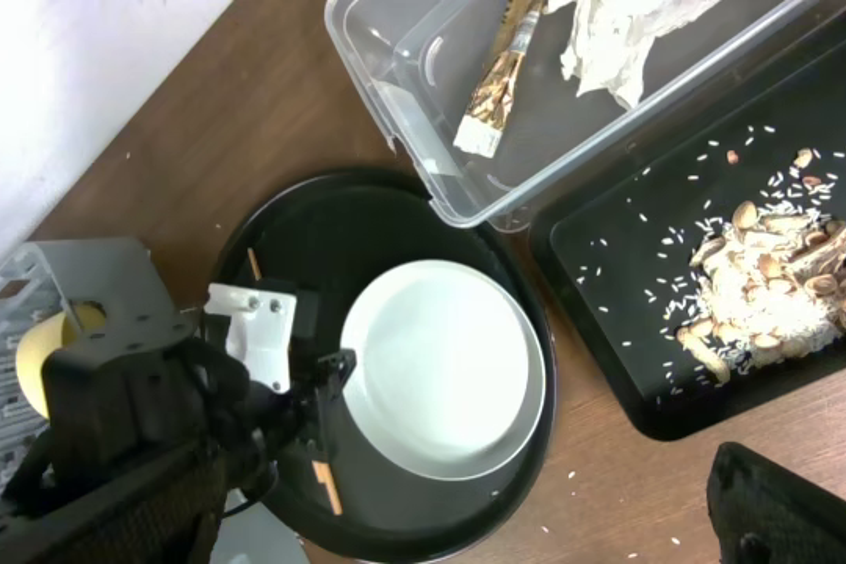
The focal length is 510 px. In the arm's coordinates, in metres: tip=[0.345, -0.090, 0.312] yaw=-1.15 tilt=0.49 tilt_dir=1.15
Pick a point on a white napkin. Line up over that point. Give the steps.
White napkin: pixel (619, 25)
Spot straight below the gripper: (603, 299)
Offset right in the image ≈ 0.009 m
Offset up in the image ≈ 0.194 m
Image right, in the arm's axes = (cos(yaw), sin(yaw)) = (cos(-1.15), sin(-1.15)) = (0.408, -0.913)
Image up, in the arm's axes = (-sin(yaw), cos(yaw)) = (0.913, 0.408)
Move = offset right × image right + offset up × image up = 0.009 × (0.408, -0.913) + 0.194 × (0.913, 0.408) = (0.181, 0.071) m
Goal = tip + move = (0.345, -0.090) + (0.181, 0.071) = (0.526, -0.019) m
Length of the move = √(0.181² + 0.071²) = 0.194 m
Lined up already (within 0.02 m)? 0.194 ≥ 0.02, so no
